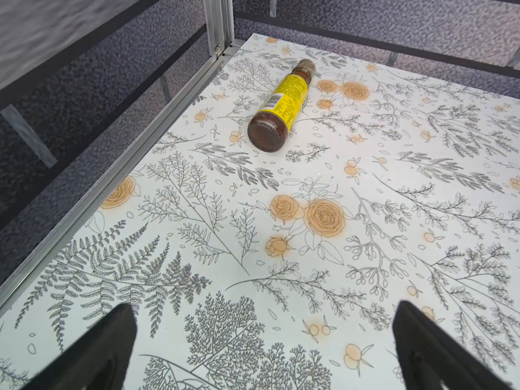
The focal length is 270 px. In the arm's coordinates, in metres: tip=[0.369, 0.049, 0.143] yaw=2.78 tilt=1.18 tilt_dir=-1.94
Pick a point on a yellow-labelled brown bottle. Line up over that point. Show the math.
Yellow-labelled brown bottle: at (280, 109)
Spot straight below the gripper: (255, 359)
Error right in the picture ~ 0.025 m
Error up in the picture ~ 0.205 m
Picture right, in the arm's axes = (cos(yaw), sin(yaw)) = (cos(2.78), sin(2.78)) = (-0.935, 0.354)
Picture up, in the arm's axes = (-sin(yaw), cos(yaw)) = (-0.354, -0.935)
Move = error right * picture right + error up * picture up = 0.025 * (-0.935, 0.354) + 0.205 * (-0.354, -0.935) = (-0.096, -0.183) m
Target = tip + move = (0.369, 0.049) + (-0.096, -0.183) = (0.273, -0.134) m
Length of the move = sqrt((-0.096)**2 + (-0.183)**2) = 0.207 m
Lined up before moving (within 0.02 m)? 0.207 >= 0.02, so no
